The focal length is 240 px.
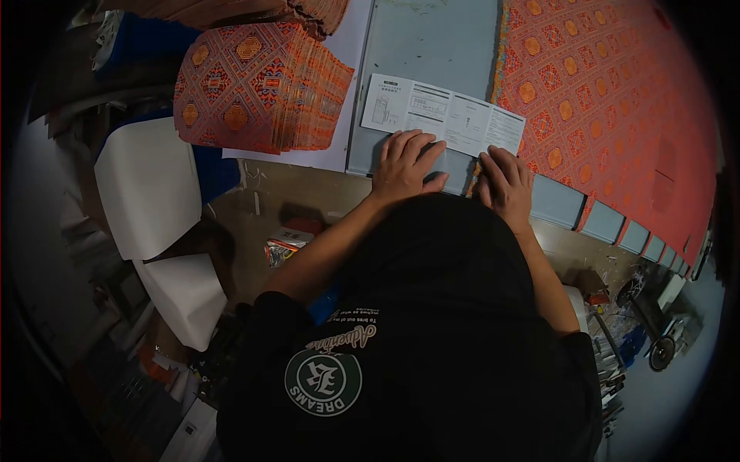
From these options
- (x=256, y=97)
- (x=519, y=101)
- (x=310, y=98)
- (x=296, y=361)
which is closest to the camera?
(x=296, y=361)

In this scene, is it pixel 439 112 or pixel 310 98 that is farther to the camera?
pixel 439 112

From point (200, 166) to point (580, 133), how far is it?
6.695 feet

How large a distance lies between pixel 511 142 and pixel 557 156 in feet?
0.356

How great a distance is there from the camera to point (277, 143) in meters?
0.257

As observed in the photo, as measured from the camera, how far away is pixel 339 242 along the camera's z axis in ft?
1.214

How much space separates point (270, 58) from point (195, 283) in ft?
5.136

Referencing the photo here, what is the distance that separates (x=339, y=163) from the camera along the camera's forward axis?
1.432ft

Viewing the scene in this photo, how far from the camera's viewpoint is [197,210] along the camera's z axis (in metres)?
1.015

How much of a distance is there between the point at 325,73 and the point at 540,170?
16.04 inches

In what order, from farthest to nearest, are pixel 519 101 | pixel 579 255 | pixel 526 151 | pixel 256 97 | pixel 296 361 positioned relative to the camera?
pixel 579 255 > pixel 526 151 > pixel 519 101 > pixel 256 97 > pixel 296 361

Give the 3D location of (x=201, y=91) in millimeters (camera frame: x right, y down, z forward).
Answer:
(-230, -187, 221)

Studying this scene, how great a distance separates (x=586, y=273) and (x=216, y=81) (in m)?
2.245

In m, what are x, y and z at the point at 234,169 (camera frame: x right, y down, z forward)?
(-0.969, -0.417, 1.457)

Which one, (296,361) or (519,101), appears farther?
(519,101)

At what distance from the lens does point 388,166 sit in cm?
37.7

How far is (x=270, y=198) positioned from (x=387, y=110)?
133.5 cm

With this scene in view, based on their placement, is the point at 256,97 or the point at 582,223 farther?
the point at 582,223

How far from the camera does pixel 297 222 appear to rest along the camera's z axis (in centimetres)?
164.1

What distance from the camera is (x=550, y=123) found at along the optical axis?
0.310m

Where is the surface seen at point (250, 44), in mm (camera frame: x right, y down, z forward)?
(-144, -219, 192)

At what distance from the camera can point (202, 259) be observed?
1.368 m

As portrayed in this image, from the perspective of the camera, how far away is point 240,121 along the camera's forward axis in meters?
0.235
